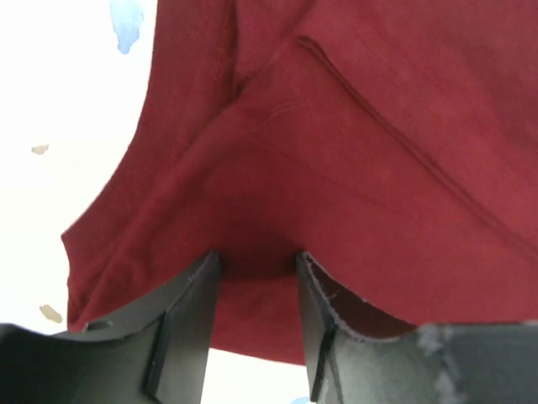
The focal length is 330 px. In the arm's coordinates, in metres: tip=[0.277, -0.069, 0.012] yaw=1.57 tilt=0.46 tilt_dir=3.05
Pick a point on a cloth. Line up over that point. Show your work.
Cloth: at (361, 135)
Spot straight below the gripper: (256, 258)
Gap right in the picture ≈ 0.042 m
Gap up in the picture ≈ 0.056 m
Picture right, in the arm's axes = (cos(yaw), sin(yaw)) = (cos(1.57), sin(1.57)) = (0.001, 1.000)
Picture up, in the arm's axes = (-sin(yaw), cos(yaw)) = (-1.000, 0.001)
Move = gap right · picture right + gap up · picture up = 0.042 · (0.001, 1.000) + 0.056 · (-1.000, 0.001) = (-0.056, 0.042) m
New position = tip + move = (0.277, -0.069) + (-0.056, 0.042) = (0.221, -0.027) m
Distance to move = √((-0.056)² + 0.042²) = 0.070 m
Lined up to begin with (within 0.02 m)? 0.070 ≥ 0.02, so no
